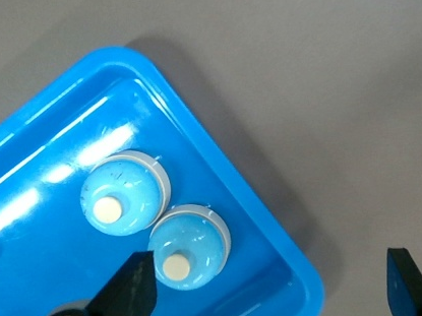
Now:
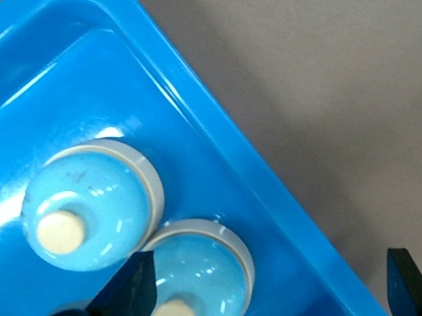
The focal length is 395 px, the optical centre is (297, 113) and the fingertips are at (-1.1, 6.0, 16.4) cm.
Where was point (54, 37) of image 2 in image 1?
[100, 85]
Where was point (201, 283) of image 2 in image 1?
[194, 245]
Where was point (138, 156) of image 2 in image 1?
[153, 162]
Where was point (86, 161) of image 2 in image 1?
[122, 165]
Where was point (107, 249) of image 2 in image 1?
[134, 222]
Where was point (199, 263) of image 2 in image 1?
[193, 233]
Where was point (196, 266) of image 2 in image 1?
[191, 234]
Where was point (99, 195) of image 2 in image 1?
[130, 187]
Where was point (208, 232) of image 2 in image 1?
[200, 213]
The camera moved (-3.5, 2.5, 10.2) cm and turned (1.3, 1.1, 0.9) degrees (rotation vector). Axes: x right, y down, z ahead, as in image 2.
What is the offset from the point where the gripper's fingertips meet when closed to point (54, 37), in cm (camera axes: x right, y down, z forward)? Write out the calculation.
Same point in image 1: (100, 85)
Lens distortion: small
Without the rotation = (100, 85) rotated by (-1.3, -1.1, -0.9) degrees = (90, 97)
Disparity in y = 97 - 37 = 60 px
Pixels from centre = 97 - 113 = -16 px
Depth = (focal length * move down - pixels from centre * move ahead) / disparity = (395 * 2.5 - (-16) * 10.2) / 60 = (987.5 - (-163.2)) / 60 = 1150.7 / 60 = 19.2 cm
Right of the camera = (x - centre x) * depth / focal length = (54 - 297) * 19.2 / 395 = -11.8 cm
Down from the camera = (y - centre y) * depth / focal length = (37 - 113) * 19.2 / 395 = -3.7 cm
From the fingertips = (right, down, depth) - fingertips = (-11.8, -3.7, 19.2) - (-1.1, 6.0, 16.4) = (-10.7, -9.7, 2.8) cm
Between the fingers? no
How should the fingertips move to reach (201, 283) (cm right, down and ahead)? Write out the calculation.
Same point in image 1: (194, 245)
Lens distortion: small
Without the rotation = (194, 245) rotated by (-1.3, -1.1, -0.9) degrees = (187, 257)
Disparity in y = 257 - 283 = -26 px
Pixels from centre = 257 - 113 = 144 px
Depth = (focal length * move down - pixels from centre * move ahead) / disparity = (395 * 2.5 - 144 * 10.2) / (-26) = (987.5 - 1468.8) / (-26) = -481.3 / (-26) = 18.5 cm
Right of the camera = (x - centre x) * depth / focal length = (201 - 297) * 18.5 / 395 = -4.5 cm
Down from the camera = (y - centre y) * depth / focal length = (283 - 113) * 18.5 / 395 = 8.0 cm
From the fingertips = (right, down, depth) - fingertips = (-4.5, 8.0, 18.5) - (-1.1, 6.0, 16.4) = (-3.4, 2.0, 2.1) cm
Between the fingers? no
